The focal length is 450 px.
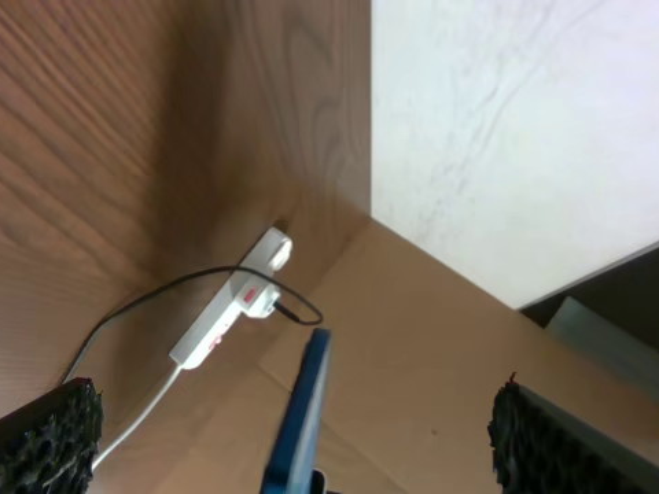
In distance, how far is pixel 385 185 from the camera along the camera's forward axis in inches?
32.18

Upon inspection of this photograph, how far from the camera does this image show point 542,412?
0.080 metres

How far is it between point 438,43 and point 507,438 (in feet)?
1.369

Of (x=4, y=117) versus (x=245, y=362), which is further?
(x=245, y=362)

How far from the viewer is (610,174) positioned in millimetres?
435

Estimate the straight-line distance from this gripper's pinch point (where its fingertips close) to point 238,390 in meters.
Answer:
0.891

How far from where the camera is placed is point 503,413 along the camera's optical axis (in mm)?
94

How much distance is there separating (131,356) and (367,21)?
1.395 ft

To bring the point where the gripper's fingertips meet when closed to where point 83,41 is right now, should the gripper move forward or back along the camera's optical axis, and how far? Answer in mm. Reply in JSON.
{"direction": "forward", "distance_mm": 119}

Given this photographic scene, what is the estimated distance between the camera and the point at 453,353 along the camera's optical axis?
89.5cm

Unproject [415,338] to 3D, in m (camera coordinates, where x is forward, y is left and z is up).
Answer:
(0.913, -0.171, -0.184)

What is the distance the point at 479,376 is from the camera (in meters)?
0.876

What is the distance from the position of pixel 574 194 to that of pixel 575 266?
165mm

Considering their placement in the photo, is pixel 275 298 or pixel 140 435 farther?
pixel 140 435

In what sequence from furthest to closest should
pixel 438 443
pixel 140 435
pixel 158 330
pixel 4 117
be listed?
pixel 438 443
pixel 140 435
pixel 158 330
pixel 4 117

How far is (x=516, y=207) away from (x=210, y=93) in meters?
0.428

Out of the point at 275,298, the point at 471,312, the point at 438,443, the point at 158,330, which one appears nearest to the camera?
the point at 158,330

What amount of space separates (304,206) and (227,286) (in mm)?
158

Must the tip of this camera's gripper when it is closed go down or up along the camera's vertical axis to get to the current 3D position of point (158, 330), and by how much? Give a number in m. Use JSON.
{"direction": "down", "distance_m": 0.057}

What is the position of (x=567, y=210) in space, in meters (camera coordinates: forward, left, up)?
(0.523, -0.270, 0.041)

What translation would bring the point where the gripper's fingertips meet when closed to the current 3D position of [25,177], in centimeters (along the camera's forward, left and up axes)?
(13.5, 15.8, 7.1)

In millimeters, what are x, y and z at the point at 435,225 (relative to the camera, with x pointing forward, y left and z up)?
(817, -190, 38)

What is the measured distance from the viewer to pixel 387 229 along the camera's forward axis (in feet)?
3.273

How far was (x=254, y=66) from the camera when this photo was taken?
0.344 m

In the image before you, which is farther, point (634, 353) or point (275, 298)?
point (634, 353)

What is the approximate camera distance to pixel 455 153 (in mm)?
576

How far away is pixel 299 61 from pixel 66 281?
0.867ft
